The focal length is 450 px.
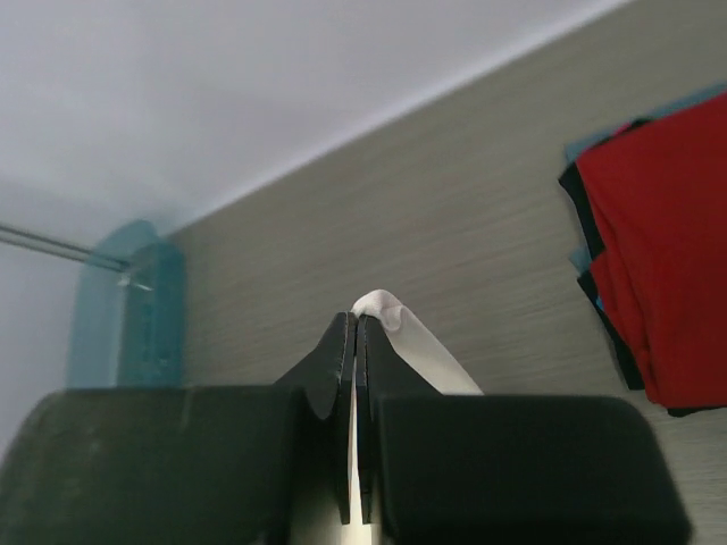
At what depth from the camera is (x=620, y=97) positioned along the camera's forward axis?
0.44m

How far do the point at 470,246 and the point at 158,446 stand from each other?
18.84 inches

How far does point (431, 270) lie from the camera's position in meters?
0.51

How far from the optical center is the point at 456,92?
0.55 m

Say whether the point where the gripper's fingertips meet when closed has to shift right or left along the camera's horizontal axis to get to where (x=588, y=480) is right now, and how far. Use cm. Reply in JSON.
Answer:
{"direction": "right", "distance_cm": 1.8}

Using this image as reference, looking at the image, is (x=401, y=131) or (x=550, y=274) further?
(x=401, y=131)

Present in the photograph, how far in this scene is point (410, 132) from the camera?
22.55 inches

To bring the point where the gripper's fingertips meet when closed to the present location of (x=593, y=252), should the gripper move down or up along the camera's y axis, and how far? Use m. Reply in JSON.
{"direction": "up", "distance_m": 0.035}

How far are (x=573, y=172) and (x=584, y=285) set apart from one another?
4.29 inches

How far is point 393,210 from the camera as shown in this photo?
21.93 inches

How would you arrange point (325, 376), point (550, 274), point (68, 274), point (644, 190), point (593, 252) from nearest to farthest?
point (325, 376), point (644, 190), point (593, 252), point (550, 274), point (68, 274)

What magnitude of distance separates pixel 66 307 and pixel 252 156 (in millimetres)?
499

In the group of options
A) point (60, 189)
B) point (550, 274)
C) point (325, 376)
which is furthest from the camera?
point (60, 189)

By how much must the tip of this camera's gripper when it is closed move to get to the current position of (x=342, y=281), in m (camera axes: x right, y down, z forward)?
(-0.027, -0.006, 0.427)

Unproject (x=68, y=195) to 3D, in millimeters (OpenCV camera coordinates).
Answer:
(-477, -122, 708)

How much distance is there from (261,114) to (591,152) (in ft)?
1.34

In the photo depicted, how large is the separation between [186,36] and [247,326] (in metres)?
0.38

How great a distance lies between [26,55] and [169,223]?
1.172 feet

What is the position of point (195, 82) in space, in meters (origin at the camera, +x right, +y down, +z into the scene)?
(-0.202, -0.226, 0.527)

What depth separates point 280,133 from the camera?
0.63 metres

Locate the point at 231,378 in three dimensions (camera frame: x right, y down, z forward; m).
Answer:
(-0.195, 0.156, 0.646)

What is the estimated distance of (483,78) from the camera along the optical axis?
53.3 centimetres

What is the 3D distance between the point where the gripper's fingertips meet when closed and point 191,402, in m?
0.12

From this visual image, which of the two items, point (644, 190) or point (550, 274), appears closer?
point (644, 190)

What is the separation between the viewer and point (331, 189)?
62.4 centimetres

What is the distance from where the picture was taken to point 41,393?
76.8 cm

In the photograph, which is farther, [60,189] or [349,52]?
[60,189]
